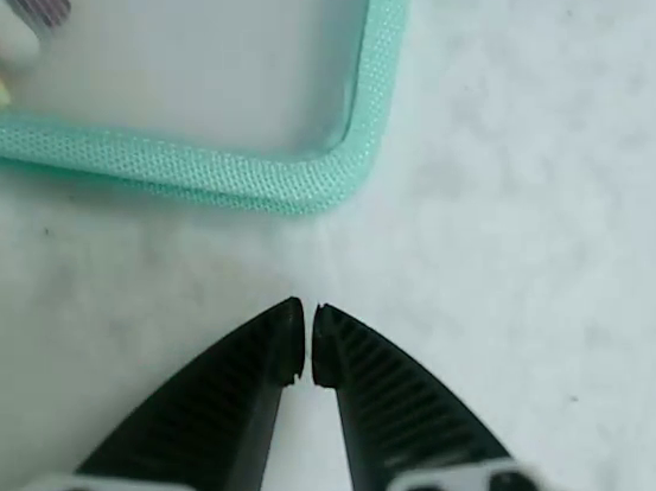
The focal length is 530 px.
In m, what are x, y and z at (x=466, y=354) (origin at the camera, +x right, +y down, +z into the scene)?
(0.037, 0.029, 0.139)

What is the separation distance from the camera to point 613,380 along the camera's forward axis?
0.458 feet

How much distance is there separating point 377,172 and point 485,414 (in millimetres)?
70

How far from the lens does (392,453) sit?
0.283ft

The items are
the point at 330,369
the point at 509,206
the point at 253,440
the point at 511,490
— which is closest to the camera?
the point at 511,490

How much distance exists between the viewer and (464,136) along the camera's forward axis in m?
0.147

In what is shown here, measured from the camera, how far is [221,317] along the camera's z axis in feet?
0.456

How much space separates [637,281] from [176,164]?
0.126m

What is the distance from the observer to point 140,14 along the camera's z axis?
0.492ft

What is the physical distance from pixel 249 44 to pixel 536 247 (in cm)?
9.6

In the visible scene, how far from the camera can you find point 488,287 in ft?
0.465

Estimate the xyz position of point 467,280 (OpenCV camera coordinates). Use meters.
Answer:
(0.038, 0.009, 0.142)

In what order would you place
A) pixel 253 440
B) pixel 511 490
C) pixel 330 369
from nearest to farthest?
1. pixel 511 490
2. pixel 253 440
3. pixel 330 369

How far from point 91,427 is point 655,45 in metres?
0.185

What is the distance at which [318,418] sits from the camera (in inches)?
5.36

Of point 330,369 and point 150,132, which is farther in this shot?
point 150,132

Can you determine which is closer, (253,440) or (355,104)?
(253,440)

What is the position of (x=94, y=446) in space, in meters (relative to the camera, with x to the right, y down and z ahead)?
(-0.058, 0.050, 0.134)

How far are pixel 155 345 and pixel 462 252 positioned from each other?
0.083 m

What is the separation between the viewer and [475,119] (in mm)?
148

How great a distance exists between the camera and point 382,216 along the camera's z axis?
144 mm

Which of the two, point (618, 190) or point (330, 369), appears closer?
point (330, 369)
